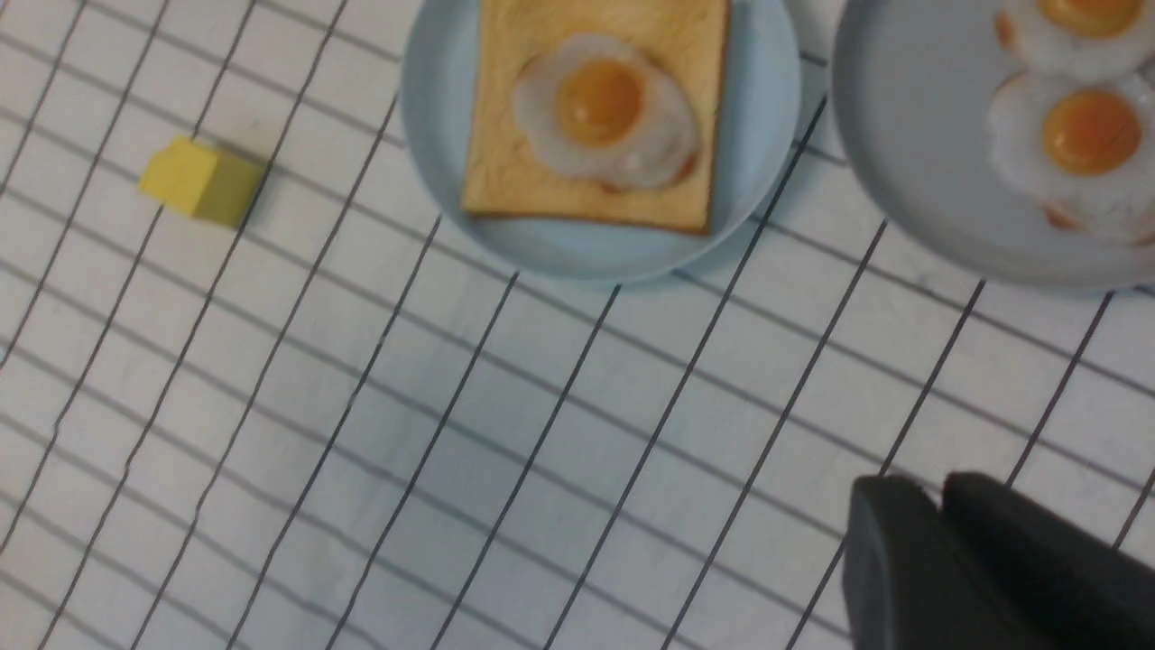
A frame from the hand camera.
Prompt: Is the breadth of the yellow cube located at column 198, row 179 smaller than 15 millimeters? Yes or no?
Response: no

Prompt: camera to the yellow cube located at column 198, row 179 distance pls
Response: 392 millimeters

